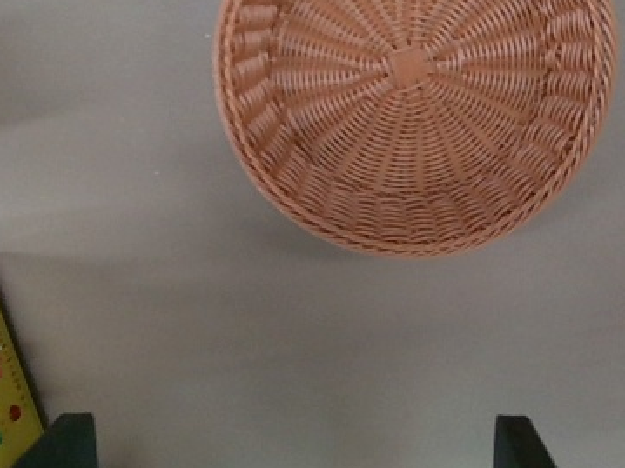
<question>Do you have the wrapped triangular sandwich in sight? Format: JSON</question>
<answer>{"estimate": false}</answer>
